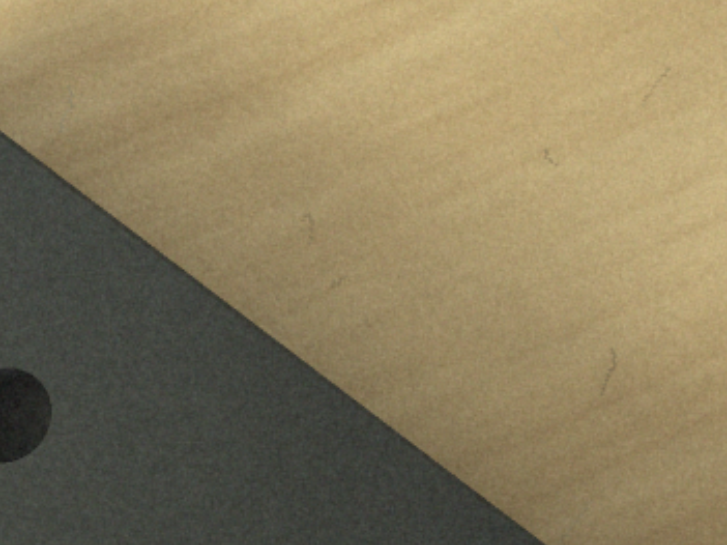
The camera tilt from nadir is 13°.
